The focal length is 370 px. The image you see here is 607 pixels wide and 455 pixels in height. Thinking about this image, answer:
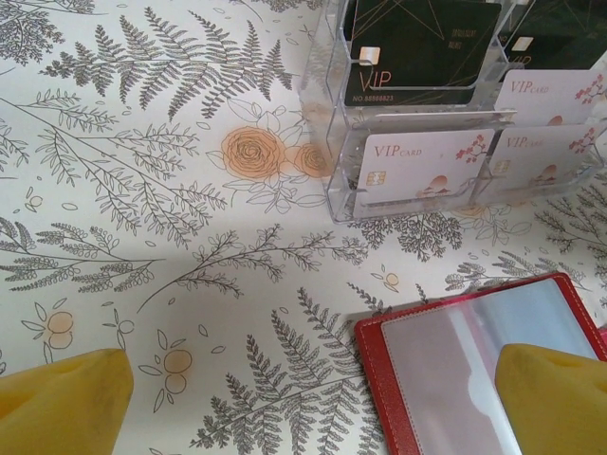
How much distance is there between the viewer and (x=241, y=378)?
18.1 centimetres

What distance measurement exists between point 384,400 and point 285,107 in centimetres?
19.2

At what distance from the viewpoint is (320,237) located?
22.2 centimetres

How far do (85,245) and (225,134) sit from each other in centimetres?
10.4

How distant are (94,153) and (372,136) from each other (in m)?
0.158

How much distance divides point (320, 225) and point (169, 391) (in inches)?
4.69

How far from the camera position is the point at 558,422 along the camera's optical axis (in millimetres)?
72

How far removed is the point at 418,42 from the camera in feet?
0.639

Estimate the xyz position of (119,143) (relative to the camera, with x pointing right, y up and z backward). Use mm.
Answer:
(-111, 50, -217)

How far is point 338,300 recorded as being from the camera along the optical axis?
8.20 inches

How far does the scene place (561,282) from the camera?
0.797 ft

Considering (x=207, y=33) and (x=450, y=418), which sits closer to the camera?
(x=450, y=418)

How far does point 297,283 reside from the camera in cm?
20.7

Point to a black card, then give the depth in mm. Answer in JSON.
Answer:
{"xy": [417, 52], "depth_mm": 198}

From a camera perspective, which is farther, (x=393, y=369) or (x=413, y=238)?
(x=413, y=238)

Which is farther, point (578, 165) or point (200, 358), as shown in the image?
point (578, 165)

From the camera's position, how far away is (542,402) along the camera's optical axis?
7.7cm

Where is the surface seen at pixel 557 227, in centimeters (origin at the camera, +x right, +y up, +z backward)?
(18.2, 0.1, -26.6)
